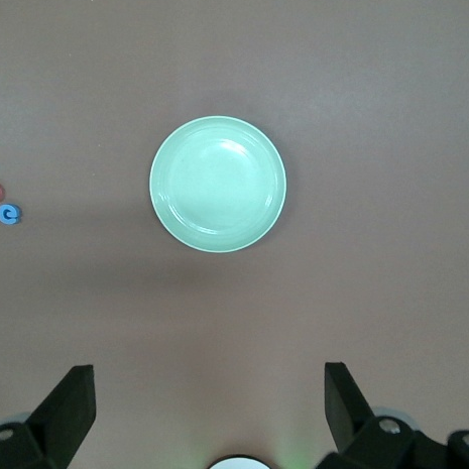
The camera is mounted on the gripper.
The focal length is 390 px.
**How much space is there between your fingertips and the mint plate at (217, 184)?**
About 44 centimeters from the mint plate at (217, 184).

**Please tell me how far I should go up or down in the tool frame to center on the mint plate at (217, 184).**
Go 8 centimeters up.

